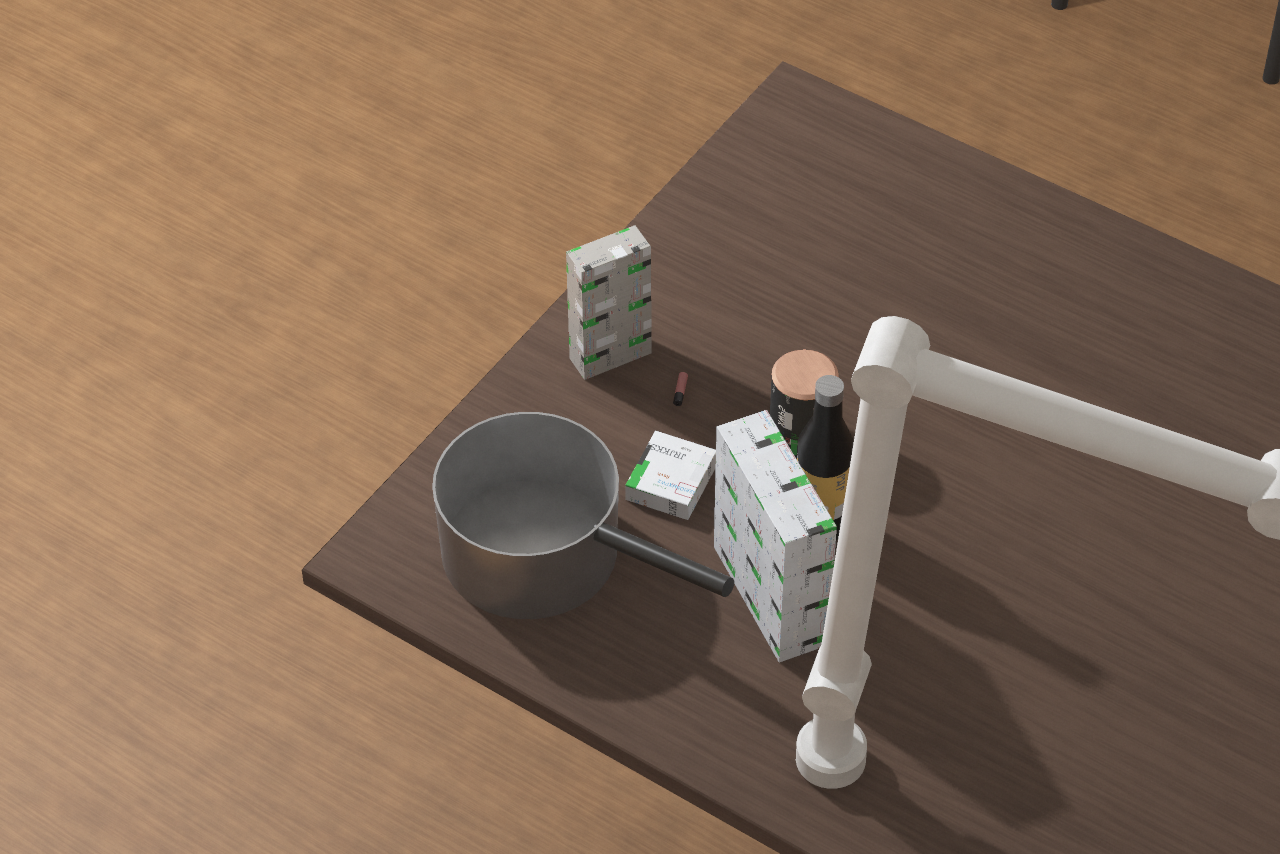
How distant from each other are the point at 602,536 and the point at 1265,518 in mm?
790

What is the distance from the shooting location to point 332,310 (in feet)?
15.109

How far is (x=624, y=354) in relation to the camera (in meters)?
3.450

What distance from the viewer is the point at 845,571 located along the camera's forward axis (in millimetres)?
2824

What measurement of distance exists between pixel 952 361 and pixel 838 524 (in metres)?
0.687

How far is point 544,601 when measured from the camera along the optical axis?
3203mm

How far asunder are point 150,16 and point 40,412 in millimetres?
883

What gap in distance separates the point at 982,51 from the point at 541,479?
6.226 feet

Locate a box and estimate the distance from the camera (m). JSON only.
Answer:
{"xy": [671, 475], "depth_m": 3.320}

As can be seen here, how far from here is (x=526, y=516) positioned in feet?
10.867

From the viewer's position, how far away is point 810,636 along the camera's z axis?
124.95 inches

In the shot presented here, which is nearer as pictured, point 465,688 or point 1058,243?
point 1058,243

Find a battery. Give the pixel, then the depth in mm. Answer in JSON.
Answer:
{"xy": [680, 389], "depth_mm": 3424}

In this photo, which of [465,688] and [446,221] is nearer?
[465,688]

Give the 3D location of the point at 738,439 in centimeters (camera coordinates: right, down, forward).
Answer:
(10.3, 1.3, 311.9)

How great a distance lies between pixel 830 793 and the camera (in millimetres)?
3079

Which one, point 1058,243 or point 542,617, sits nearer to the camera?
point 542,617

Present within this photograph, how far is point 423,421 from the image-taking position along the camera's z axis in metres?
4.459

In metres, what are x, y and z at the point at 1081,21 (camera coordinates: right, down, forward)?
(0.743, -0.682, 5.024)
